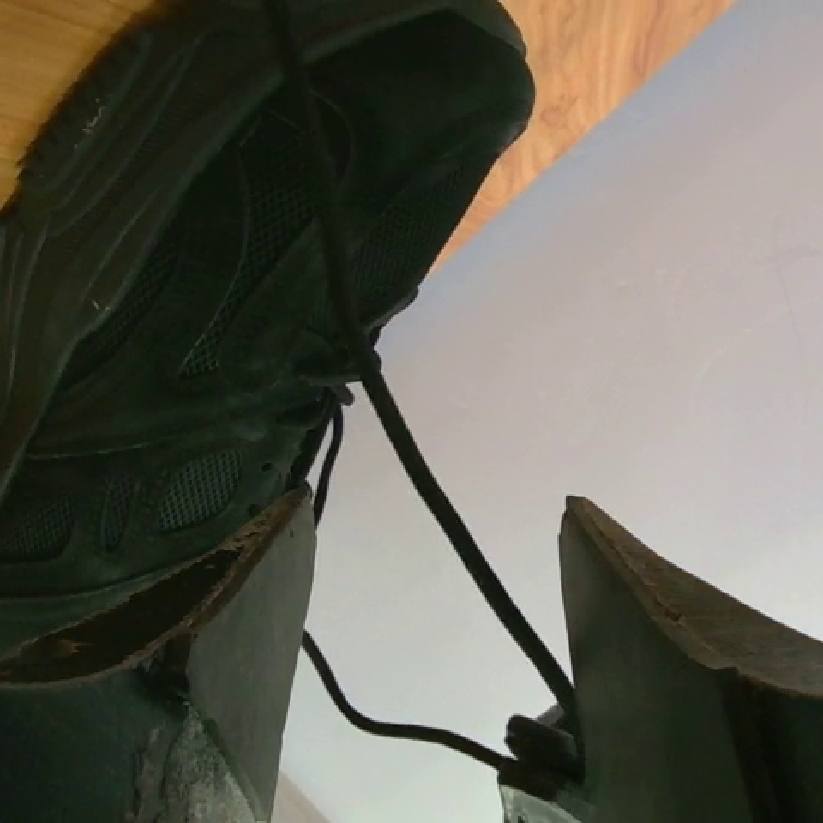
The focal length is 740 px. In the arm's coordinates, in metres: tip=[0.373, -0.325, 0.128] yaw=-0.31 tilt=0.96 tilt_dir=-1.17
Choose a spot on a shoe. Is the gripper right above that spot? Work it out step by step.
Shoe: at (52, 472)
Going straight down, the gripper lands at: (100, 133)
Error right in the picture ≈ -0.070 m
Error up in the picture ≈ -0.039 m
Picture right, in the arm's axes = (cos(yaw), sin(yaw)) = (cos(-0.31), sin(-0.31)) = (0.952, -0.305)
Picture up, in the arm's axes = (-sin(yaw), cos(yaw)) = (0.305, 0.952)
Move = error right × picture right + error up × picture up = -0.070 × (0.952, -0.305) + (-0.039) × (0.305, 0.952) = (-0.079, -0.016) m
Target = tip + move = (0.373, -0.325) + (-0.079, -0.016) = (0.294, -0.341) m
Distance to move = √((-0.079)² + (-0.016)²) = 0.081 m
Lined up (within 0.02 m)? 0.081 ≥ 0.02, so no
